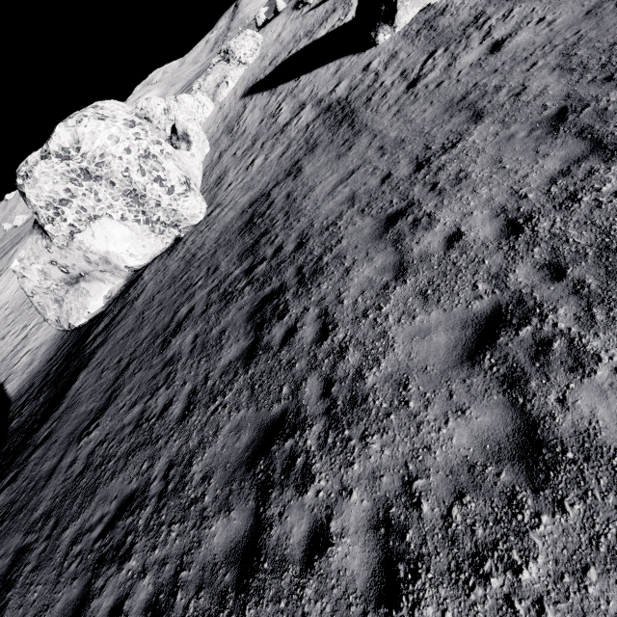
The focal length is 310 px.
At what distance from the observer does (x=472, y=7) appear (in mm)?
14719

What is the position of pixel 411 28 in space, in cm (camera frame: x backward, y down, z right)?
(-1734, -1574, 577)

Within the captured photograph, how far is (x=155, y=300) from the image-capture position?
48.6 ft

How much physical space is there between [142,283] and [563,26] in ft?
69.2

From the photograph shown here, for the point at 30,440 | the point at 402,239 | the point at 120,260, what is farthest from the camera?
the point at 120,260

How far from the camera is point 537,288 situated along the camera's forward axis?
186 inches

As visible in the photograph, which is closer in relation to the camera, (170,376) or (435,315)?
(435,315)

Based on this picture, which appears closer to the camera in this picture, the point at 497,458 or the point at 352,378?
the point at 497,458

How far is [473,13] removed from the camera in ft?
46.8

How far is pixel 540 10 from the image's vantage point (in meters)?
11.1

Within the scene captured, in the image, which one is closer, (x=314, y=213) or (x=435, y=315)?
(x=435, y=315)

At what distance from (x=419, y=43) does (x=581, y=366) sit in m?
18.4

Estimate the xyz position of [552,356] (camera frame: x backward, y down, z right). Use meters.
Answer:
(-4.03, 0.62, 3.19)

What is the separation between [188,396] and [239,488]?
3440mm

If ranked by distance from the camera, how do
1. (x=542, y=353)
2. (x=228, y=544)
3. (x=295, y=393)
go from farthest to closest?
(x=295, y=393) > (x=228, y=544) > (x=542, y=353)

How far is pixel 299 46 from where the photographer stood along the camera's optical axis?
26812mm

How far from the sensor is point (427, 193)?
25.7 ft

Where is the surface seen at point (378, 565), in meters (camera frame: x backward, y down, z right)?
(-3.65, 3.04, 0.83)

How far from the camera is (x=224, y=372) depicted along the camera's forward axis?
25.8 feet

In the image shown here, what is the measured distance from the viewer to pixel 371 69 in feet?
55.6

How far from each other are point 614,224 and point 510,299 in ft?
6.17

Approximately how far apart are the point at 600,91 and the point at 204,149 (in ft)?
89.2

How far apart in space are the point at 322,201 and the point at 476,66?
24.0 feet
